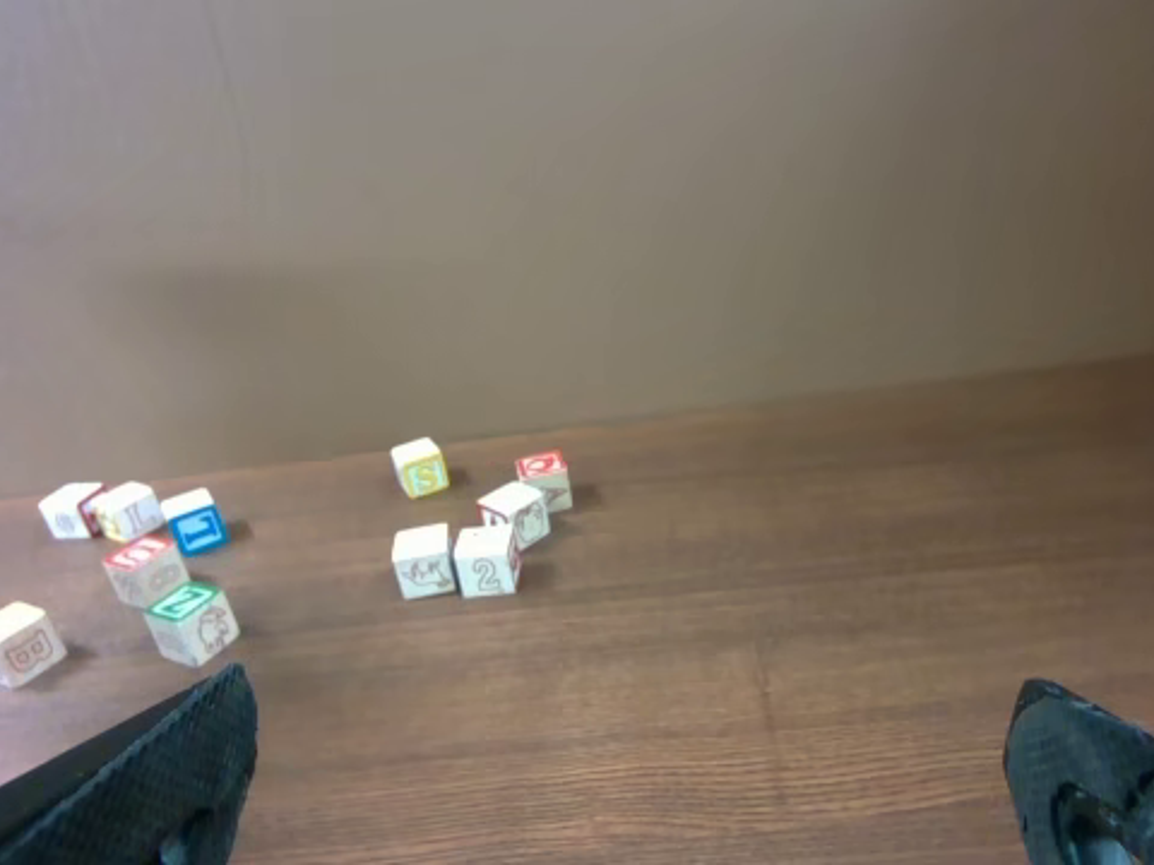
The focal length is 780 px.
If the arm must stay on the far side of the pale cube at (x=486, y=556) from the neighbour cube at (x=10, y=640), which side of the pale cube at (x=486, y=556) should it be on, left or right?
Right
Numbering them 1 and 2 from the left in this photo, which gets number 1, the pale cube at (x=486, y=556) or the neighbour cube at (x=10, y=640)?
The neighbour cube
